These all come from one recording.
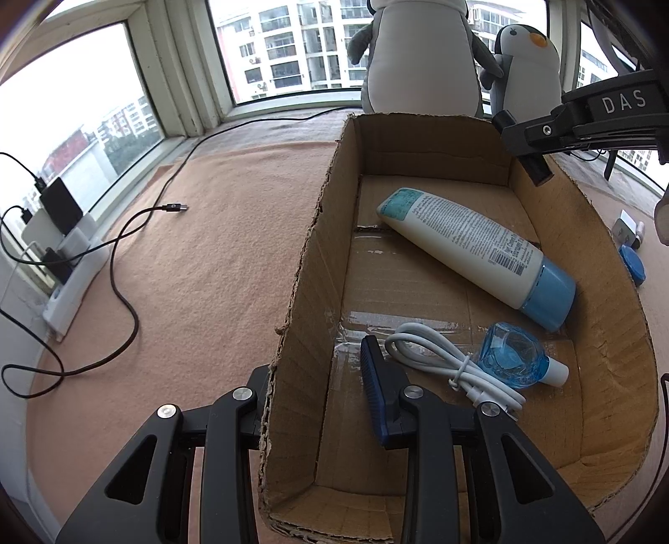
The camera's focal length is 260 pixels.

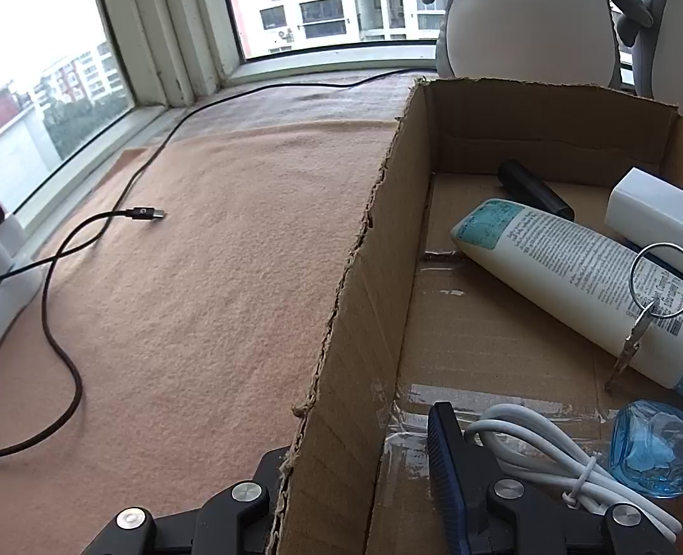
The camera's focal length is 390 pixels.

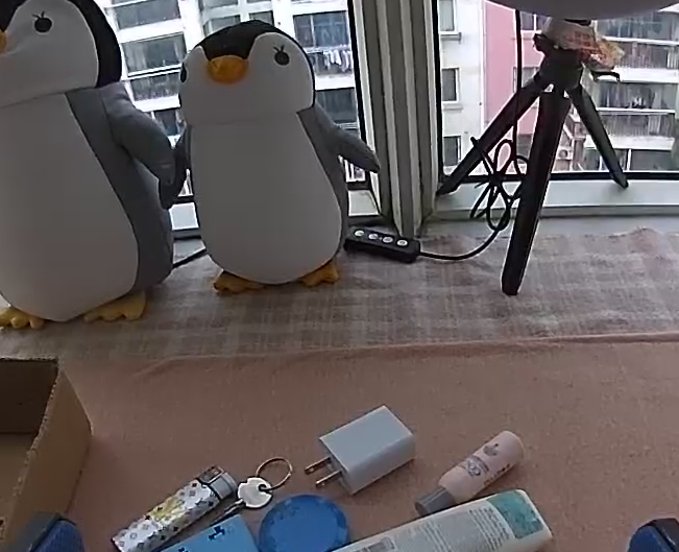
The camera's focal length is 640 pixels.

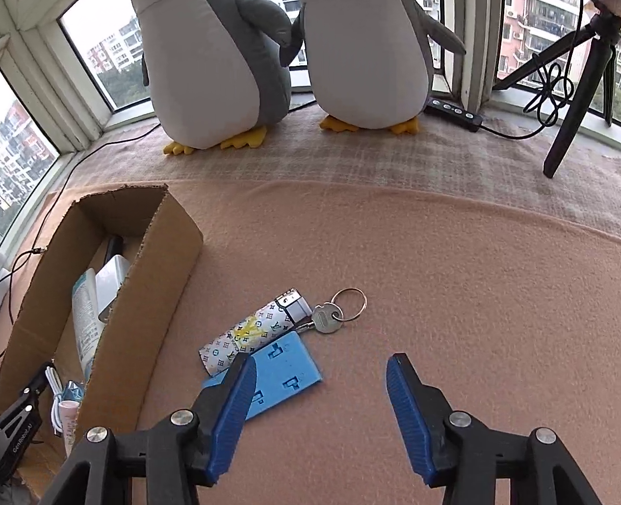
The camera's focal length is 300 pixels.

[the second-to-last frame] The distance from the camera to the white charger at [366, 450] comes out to 361 mm.
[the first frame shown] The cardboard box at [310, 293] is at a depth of 98 mm.
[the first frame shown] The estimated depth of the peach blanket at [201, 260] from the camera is 193 mm.
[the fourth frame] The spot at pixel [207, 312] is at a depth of 217 mm.
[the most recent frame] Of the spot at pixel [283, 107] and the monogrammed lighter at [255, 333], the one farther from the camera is the spot at pixel [283, 107].
